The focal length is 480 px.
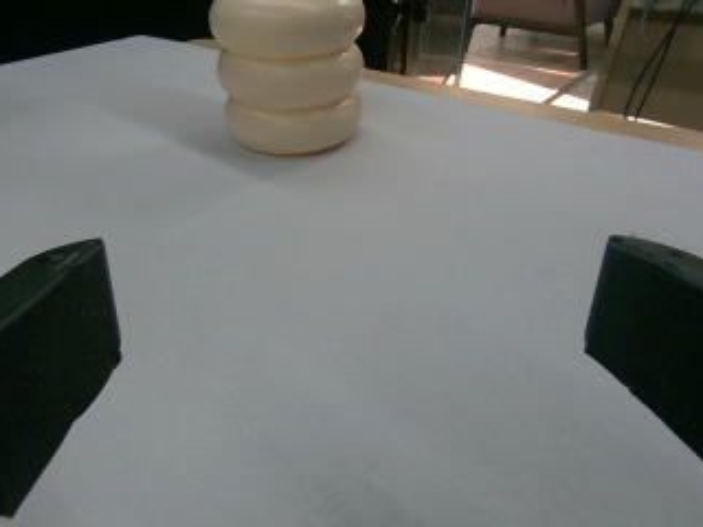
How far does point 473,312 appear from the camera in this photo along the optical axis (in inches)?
8.26

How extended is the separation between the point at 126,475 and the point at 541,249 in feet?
0.688

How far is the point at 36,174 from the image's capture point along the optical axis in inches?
12.30

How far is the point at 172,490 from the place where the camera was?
0.143 m

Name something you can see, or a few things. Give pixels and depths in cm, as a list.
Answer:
- holder (293, 73): 30.2 cm

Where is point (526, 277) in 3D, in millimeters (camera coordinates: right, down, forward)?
(81, 7, 230)

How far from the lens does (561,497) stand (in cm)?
14.5

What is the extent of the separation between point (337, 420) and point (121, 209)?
192 mm

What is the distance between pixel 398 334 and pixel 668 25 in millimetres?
1442

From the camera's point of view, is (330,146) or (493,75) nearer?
(330,146)

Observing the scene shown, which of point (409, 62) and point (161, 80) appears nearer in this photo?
point (161, 80)

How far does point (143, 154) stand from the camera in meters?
0.336

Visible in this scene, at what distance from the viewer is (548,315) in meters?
0.209

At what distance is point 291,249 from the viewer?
246 millimetres

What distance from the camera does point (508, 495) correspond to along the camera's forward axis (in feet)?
0.477

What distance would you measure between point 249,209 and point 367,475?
173 millimetres

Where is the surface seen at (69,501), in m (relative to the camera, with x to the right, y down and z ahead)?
(-0.086, 0.073, 0.139)

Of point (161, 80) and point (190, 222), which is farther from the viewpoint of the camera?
point (161, 80)
